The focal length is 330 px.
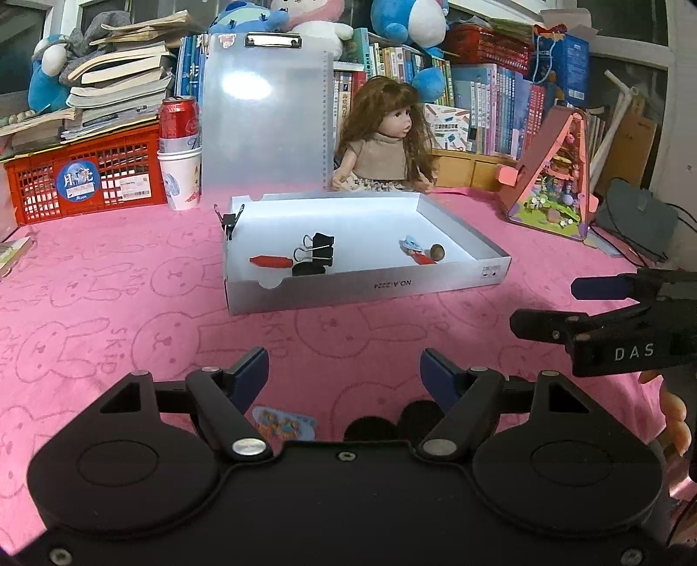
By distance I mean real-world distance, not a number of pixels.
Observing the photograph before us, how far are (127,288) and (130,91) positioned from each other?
35.1 centimetres

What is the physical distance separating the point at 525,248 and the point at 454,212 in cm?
15.5

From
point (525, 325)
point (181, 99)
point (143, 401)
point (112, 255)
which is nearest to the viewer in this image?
point (143, 401)

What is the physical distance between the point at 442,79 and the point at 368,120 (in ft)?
0.74

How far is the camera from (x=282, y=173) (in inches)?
19.82

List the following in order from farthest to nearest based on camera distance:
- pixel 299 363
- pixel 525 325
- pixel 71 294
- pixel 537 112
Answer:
pixel 537 112 > pixel 71 294 > pixel 299 363 > pixel 525 325

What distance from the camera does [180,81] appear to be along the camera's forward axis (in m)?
0.42

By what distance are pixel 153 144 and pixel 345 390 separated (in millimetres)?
490

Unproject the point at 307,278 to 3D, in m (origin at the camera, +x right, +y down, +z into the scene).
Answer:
(-0.032, 0.004, 0.262)

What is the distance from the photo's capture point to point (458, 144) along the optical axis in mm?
633

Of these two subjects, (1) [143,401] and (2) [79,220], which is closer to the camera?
(1) [143,401]

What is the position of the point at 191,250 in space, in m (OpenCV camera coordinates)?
(-0.182, -0.028, 0.352)

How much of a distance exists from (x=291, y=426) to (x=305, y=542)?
5.56 inches

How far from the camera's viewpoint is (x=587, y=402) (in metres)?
0.07

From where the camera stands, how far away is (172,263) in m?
0.32

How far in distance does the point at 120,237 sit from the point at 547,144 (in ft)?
2.31

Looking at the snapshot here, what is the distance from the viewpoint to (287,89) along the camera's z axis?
18.71 inches

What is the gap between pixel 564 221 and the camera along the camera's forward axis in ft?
1.67

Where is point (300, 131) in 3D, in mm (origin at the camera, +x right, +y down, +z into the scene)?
(-75, -236, 498)

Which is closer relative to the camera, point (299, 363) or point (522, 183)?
point (299, 363)

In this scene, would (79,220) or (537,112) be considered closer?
(79,220)

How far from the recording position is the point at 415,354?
24.3 centimetres

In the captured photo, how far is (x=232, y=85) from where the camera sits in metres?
0.45
